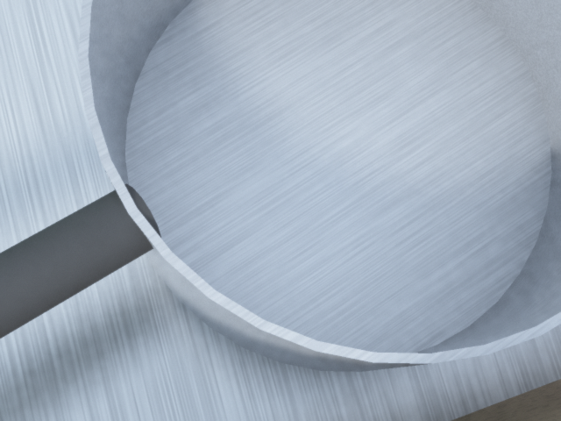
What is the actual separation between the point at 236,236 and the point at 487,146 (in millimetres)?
119

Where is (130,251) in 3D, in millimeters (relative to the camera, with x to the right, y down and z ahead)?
(-45, 12, 272)

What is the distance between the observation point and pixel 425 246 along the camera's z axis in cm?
39.1

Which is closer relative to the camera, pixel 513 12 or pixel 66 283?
pixel 66 283

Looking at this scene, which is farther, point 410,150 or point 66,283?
point 410,150

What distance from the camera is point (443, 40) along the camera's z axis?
412mm

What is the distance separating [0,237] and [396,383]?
0.579 ft

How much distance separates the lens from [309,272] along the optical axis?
0.384 metres

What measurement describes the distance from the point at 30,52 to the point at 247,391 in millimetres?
174

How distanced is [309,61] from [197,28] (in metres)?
0.052

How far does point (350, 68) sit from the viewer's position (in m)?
0.405

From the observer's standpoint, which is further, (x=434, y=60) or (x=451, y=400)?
(x=434, y=60)

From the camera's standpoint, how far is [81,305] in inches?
14.80

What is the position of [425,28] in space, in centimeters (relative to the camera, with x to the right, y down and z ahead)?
(6.6, -8.3, 41.3)

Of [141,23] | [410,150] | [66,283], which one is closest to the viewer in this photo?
[66,283]

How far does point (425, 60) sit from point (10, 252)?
0.221m

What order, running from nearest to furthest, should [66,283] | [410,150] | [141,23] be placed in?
[66,283] → [141,23] → [410,150]

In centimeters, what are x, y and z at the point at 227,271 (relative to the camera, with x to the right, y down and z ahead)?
(-2.2, 2.5, 38.0)

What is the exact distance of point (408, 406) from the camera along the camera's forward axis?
0.379 m

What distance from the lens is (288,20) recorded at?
0.408 m

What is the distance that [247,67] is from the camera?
401mm

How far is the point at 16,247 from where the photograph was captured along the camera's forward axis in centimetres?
26.3
